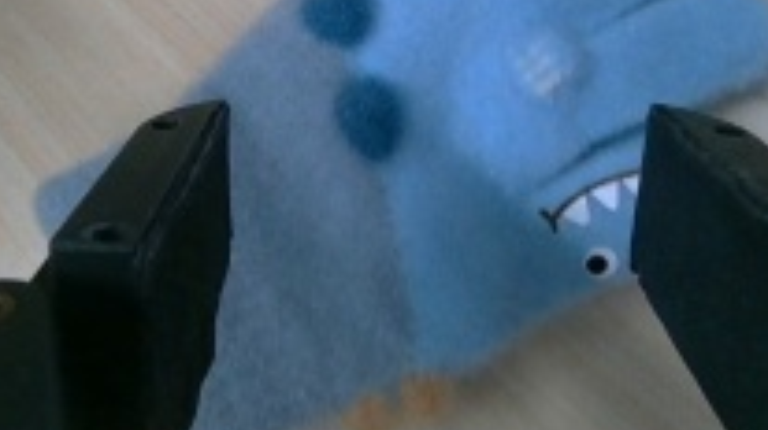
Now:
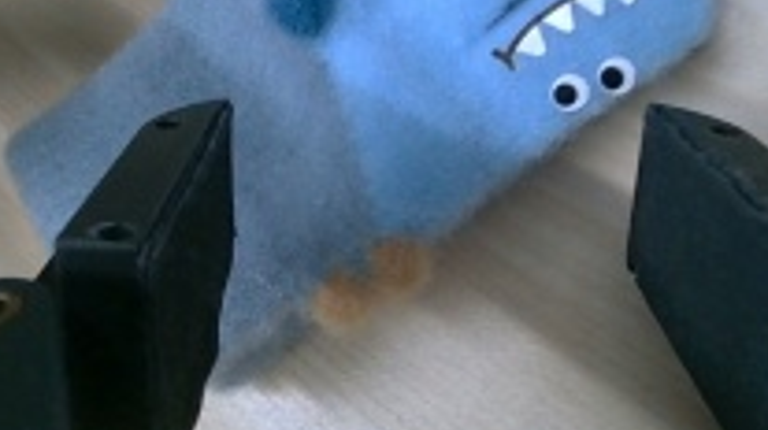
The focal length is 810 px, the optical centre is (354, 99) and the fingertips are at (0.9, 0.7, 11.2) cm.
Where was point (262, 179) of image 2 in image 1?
[308, 288]
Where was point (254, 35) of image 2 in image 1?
[310, 131]
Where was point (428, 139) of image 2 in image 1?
[471, 279]
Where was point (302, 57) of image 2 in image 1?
[362, 175]
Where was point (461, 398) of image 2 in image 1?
out of view
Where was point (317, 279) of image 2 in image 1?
[351, 401]
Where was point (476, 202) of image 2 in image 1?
[506, 348]
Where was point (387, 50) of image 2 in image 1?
[445, 185]
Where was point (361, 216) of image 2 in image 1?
[401, 348]
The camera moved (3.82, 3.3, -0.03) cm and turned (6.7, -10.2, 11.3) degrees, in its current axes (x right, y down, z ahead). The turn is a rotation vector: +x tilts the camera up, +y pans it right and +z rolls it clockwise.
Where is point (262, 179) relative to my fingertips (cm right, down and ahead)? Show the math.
In image 1: (308, 288)
Lens distortion: small
Corrected for the turn = (308, 288) rotated by (-6.7, 10.2, -11.3) degrees = (502, 384)
Shift in x = 502 − 262 = 240 px
Pixels from centre = 502 − 354 = 148 px
Depth = (focal length × move right − pixels from centre × move ahead) / shift = (810 × 3.82 − 148 × (-0.03)) / 240 = (3094.2 − (-4.44)) / 240 = 3098.64 / 240 = 12.9 cm
Right of the camera = (x − centre x) × depth / focal length = (262 − 354) × 12.9 / 810 = -1.5 cm
Down from the camera = (y − centre y) × depth / focal length = (179 − 99) × 12.9 / 810 = 1.3 cm
Offset = (right, down, depth) − fingertips = (-1.5, 1.3, 12.9) − (0.9, 0.7, 11.2) = (-2.4, 0.6, 1.7) cm
Would closing now pinch that exact spot? maybe
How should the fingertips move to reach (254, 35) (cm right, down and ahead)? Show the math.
In image 1: (310, 131)
Lens distortion: small
Corrected for the turn = (310, 131) rotated by (-6.7, 10.2, -11.3) degrees = (471, 221)
Shift in x = 471 − 254 = 217 px
Pixels from centre = 471 − 354 = 117 px
Depth = (focal length × move right − pixels from centre × move ahead) / shift = (810 × 3.82 − 117 × (-0.03)) / 217 = (3094.2 − (-3.51)) / 217 = 3097.71 / 217 = 14.3 cm
Right of the camera = (x − centre x) × depth / focal length = (254 − 354) × 14.3 / 810 = -1.8 cm
Down from the camera = (y − centre y) × depth / focal length = (35 − 99) × 14.3 / 810 = -1.1 cm
Offset = (right, down, depth) − fingertips = (-1.8, -1.1, 14.3) − (0.9, 0.7, 11.2) = (-2.7, -1.8, 3.1) cm
Would closing now pinch that exact spot? no
